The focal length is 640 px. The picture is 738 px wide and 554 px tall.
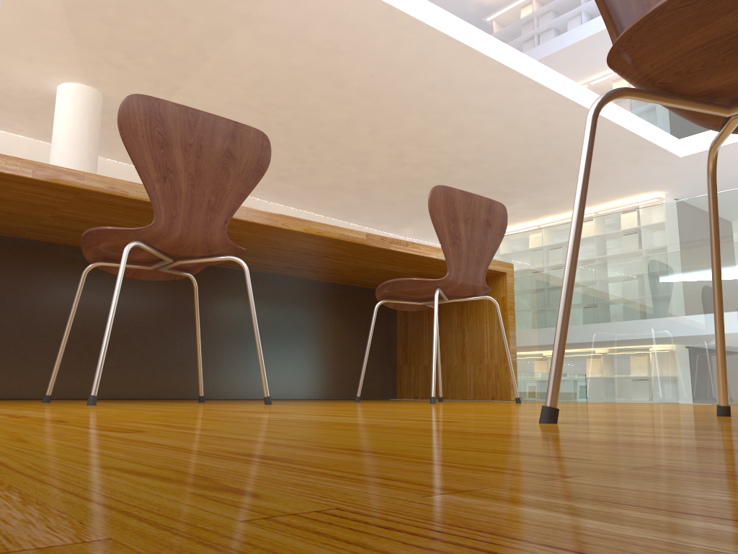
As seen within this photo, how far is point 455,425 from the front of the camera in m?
0.56

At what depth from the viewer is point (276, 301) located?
2894 millimetres

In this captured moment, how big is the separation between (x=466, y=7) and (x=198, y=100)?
715 cm

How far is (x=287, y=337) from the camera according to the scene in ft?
9.54

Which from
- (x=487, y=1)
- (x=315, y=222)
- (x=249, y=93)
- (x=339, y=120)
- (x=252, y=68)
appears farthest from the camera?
(x=487, y=1)

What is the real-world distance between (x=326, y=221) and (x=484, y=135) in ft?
12.0

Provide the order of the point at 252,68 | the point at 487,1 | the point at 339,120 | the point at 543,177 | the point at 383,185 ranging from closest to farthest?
1. the point at 252,68
2. the point at 339,120
3. the point at 543,177
4. the point at 383,185
5. the point at 487,1

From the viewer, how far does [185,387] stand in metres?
2.57

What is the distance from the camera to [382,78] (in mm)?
6189

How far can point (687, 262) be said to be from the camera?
94.5 inches

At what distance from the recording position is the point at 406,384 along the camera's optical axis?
3.23 meters

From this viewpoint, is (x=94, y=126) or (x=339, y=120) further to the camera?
(x=339, y=120)

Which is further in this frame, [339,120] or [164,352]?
[339,120]

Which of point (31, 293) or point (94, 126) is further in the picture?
point (94, 126)

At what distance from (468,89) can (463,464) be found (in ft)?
20.9

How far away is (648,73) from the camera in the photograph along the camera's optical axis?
26.6 inches

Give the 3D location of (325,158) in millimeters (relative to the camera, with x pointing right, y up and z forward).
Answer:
(-548, 1490, 8033)

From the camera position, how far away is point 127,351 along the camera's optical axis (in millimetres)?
2437

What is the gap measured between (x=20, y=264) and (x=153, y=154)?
3.62 ft

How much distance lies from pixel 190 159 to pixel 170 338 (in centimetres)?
123

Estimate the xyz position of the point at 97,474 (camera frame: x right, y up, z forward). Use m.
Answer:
(-0.09, -0.06, 0.21)

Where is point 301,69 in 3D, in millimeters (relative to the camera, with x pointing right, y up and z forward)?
(-641, 1971, 6078)

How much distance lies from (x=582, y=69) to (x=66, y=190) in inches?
360
